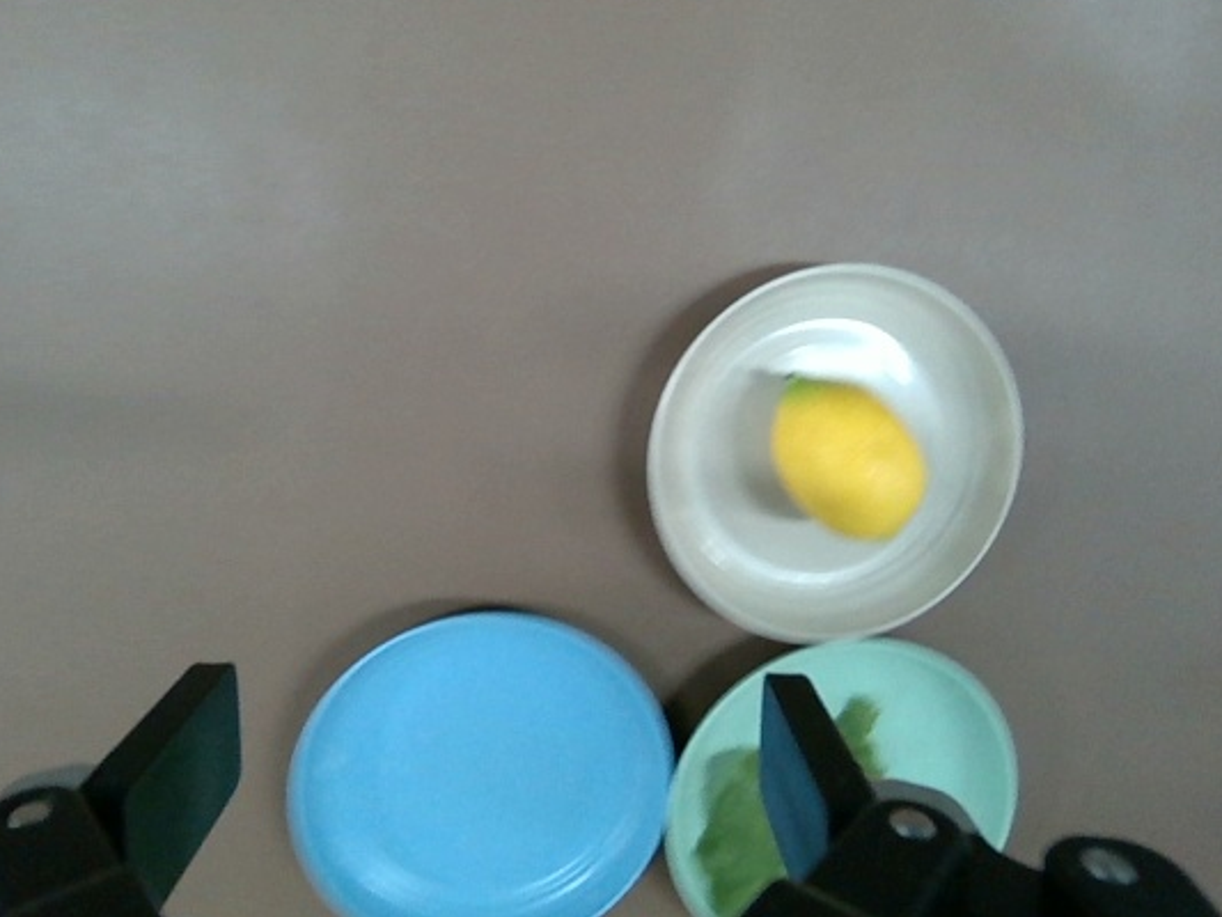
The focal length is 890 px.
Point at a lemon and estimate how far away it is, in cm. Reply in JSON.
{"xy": [849, 461], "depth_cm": 41.0}
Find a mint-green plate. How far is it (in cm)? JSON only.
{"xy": [941, 734], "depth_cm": 49.7}
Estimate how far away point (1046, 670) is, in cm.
50.9
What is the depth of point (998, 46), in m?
0.459
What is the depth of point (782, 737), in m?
0.137
